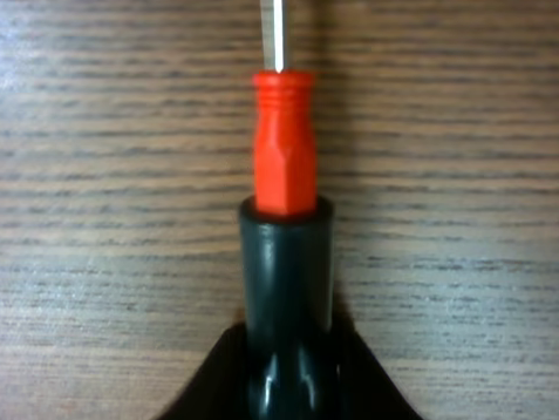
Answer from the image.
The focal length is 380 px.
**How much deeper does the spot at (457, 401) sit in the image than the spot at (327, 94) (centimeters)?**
around 3.1 centimeters

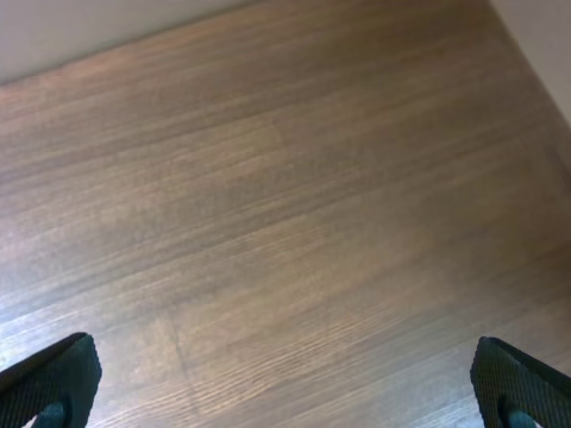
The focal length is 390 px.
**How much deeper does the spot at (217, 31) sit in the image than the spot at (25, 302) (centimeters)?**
around 8.3 centimeters

